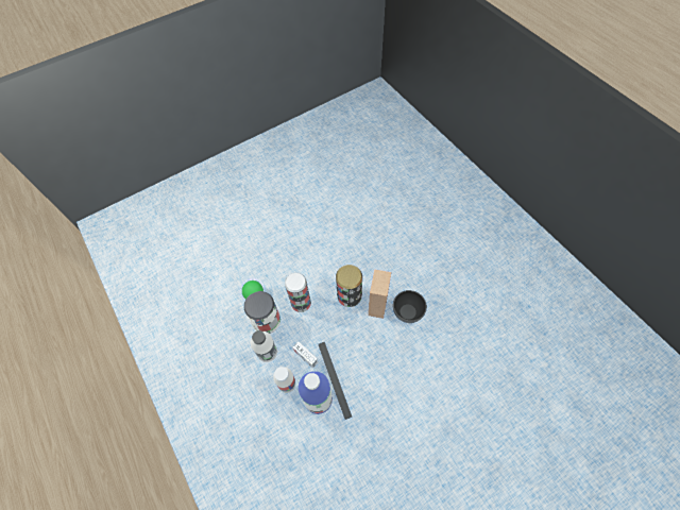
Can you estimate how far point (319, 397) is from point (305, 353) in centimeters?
Around 16.5cm.
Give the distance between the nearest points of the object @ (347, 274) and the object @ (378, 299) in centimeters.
Around 2.5cm.
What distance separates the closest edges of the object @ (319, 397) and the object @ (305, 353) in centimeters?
Around 4.0cm.
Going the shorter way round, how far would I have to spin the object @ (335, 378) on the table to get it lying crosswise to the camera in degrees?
Around 70°.
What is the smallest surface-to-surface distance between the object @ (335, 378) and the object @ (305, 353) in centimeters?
Around 1.4cm.
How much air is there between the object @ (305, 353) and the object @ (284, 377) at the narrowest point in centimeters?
Around 4.5cm.
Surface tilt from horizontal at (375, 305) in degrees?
Around 90°.
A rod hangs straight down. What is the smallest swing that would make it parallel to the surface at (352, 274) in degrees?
Around 90°.
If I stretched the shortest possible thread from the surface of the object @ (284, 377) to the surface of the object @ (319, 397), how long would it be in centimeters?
Around 2.9cm.
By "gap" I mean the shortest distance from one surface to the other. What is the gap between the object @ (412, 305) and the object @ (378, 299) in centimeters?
Around 1.6cm.
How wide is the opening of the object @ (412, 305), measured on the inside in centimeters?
Around 7.9cm.
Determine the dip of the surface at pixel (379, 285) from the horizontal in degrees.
Around 0°.
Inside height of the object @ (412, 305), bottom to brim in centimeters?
Around 4.2cm.
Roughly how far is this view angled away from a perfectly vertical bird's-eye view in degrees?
Around 29°.
